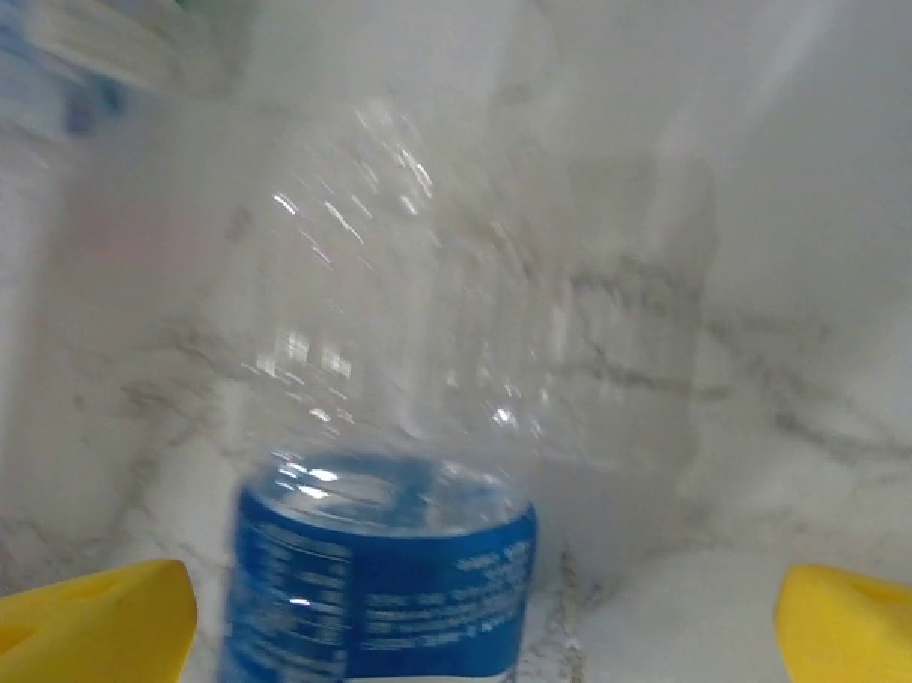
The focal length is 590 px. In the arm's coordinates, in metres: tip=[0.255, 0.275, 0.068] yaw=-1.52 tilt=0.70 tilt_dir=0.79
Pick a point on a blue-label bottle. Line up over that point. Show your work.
Blue-label bottle: pixel (384, 588)
Spot straight below the gripper: (597, 533)
Error right in the picture: about -0.017 m
Error up in the picture: about 0.000 m
Picture right, in the arm's axes = (cos(yaw), sin(yaw)) = (cos(-1.52), sin(-1.52)) = (0.051, -0.999)
Picture up, in the arm's axes = (-sin(yaw), cos(yaw)) = (0.999, 0.051)
Move = error right * picture right + error up * picture up = -0.017 * (0.051, -0.999) + 0.000 * (0.999, 0.051) = (-0.001, 0.017) m
New position = tip + move = (0.255, 0.275) + (-0.001, 0.017) = (0.254, 0.292) m
Distance to move = sqrt((-0.001)^2 + 0.017^2) = 0.017 m
Lined up before the move (within 0.02 m)? 0.017 < 0.02, so yes
